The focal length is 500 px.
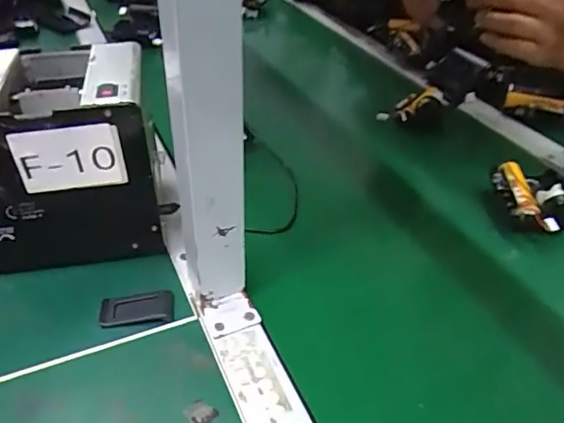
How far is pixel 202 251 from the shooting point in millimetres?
370

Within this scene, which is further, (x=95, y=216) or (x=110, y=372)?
(x=95, y=216)

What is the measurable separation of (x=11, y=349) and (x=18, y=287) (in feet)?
0.204

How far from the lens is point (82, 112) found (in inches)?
13.58

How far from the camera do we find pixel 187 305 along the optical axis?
1.322ft

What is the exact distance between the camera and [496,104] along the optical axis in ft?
2.436

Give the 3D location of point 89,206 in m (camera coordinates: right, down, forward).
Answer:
(-0.154, -0.004, 0.400)

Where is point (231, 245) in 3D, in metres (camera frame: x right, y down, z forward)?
(-0.038, 0.025, 0.375)

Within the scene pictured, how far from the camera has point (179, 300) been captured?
1.337ft

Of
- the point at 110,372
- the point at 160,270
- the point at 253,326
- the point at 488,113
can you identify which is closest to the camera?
the point at 110,372

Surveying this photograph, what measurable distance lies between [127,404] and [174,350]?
4.8cm

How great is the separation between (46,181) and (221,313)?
16.7 centimetres

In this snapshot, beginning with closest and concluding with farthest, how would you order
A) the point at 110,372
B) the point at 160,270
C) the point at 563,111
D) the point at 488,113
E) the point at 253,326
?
the point at 110,372, the point at 253,326, the point at 160,270, the point at 563,111, the point at 488,113

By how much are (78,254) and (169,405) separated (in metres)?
0.164

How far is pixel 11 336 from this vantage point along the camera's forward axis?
1.207ft

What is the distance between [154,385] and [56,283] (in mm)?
135

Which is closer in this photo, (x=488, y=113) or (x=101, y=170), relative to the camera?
(x=101, y=170)

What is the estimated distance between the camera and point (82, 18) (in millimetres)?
915

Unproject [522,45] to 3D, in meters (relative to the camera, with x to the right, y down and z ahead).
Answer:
(0.254, -0.175, 0.540)

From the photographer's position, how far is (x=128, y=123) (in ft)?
1.166

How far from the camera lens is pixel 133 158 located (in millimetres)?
381

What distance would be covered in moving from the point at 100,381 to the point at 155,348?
0.043 meters

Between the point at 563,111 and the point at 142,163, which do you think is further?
the point at 563,111
